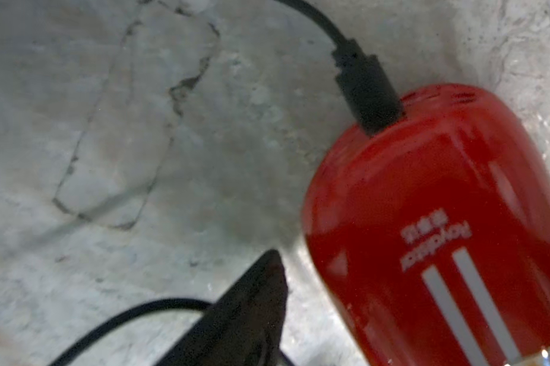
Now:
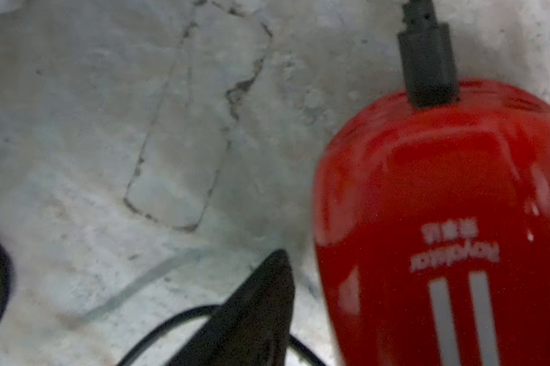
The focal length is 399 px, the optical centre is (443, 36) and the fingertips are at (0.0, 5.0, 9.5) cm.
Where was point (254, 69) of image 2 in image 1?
[200, 67]
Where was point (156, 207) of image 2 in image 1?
[90, 206]
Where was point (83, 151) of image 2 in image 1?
[8, 150]
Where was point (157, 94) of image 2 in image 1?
[95, 91]
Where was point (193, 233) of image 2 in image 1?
[130, 231]
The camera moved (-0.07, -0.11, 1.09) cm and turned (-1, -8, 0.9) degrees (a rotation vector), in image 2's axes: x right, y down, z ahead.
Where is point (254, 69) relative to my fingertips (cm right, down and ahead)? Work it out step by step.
Match in image 1: (200, 67)
Lens distortion: small
Without the rotation = (200, 67) rotated by (1, 8, -0.9) degrees = (271, 61)
Parallax in x = 271 − 254 = 17 px
Pixels from centre = 271 − 443 = -172 px
Depth = (focal length × move right − pixels from centre × move ahead) ÷ parallax = (399 × (-0.07) − (-172) × 1.09) ÷ 17 = (-27.93 − (-187.48)) ÷ 17 = 159.55 ÷ 17 = 9.4 cm
Right of the camera = (x − centre x) × depth ÷ focal length = (254 − 443) × 9.4 ÷ 399 = -4.5 cm
Down from the camera = (y − centre y) × depth ÷ focal length = (69 − 36) × 9.4 ÷ 399 = 0.8 cm
From the fingertips = (right, down, depth) − fingertips = (-4.5, 0.8, 9.4) − (0.0, 5.0, 9.5) = (-4.5, -4.2, -0.1) cm
Would closing now pinch that exact spot? no
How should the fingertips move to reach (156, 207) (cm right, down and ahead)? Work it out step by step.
Match in image 1: (90, 206)
Lens distortion: small
Without the rotation = (90, 206) rotated by (1, 8, -0.9) degrees = (183, 186)
Parallax in x = 183 − 156 = 27 px
Pixels from centre = 183 − 443 = -260 px
Depth = (focal length × move right − pixels from centre × move ahead) ÷ parallax = (399 × (-0.07) − (-260) × 1.09) ÷ 27 = (-27.93 − (-283.4)) ÷ 27 = 255.47 ÷ 27 = 9.5 cm
Right of the camera ≈ -6.8 cm
Down from the camera ≈ 3.8 cm
From the fingertips = (right, down, depth) − fingertips = (-6.8, 3.8, 9.5) − (0.0, 5.0, 9.5) = (-6.8, -1.2, 0.0) cm
Would closing now pinch that exact spot? no
